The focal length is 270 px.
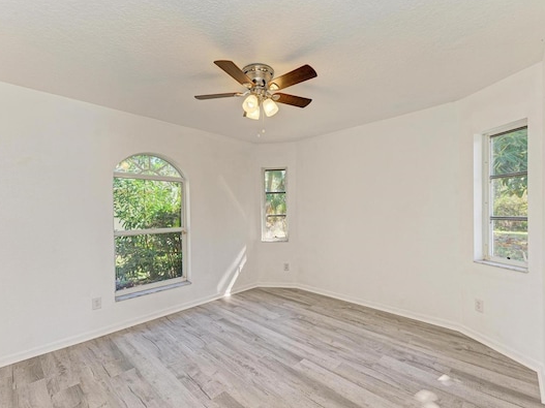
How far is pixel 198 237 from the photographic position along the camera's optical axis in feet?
12.7

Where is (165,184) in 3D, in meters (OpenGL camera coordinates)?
(-1.45, 0.26, -3.66)

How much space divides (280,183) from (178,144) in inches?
74.7

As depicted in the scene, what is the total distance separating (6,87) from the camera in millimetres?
2422

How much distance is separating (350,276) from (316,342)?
57.1 inches

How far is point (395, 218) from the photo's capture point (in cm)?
353

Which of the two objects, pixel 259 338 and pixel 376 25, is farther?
pixel 259 338

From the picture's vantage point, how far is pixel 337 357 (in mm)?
2481

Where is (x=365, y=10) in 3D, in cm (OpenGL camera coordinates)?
(54, 112, -160)

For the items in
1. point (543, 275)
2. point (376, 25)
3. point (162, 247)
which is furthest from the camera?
point (162, 247)

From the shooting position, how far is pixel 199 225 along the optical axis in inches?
153

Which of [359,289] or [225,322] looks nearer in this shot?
[225,322]

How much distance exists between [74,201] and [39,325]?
1.22 meters

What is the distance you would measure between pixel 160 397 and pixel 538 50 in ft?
12.3

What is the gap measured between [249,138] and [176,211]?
1.64 metres

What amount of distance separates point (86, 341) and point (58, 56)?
105 inches

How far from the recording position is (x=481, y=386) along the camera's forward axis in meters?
2.07

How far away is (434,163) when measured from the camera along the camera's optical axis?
3.20m

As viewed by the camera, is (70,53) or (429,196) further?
(429,196)

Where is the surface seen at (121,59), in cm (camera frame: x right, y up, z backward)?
(-115, 110, -205)

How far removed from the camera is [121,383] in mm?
2106

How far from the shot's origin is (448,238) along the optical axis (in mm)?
3101

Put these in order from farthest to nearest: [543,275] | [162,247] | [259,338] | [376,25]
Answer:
[162,247] > [259,338] > [543,275] > [376,25]
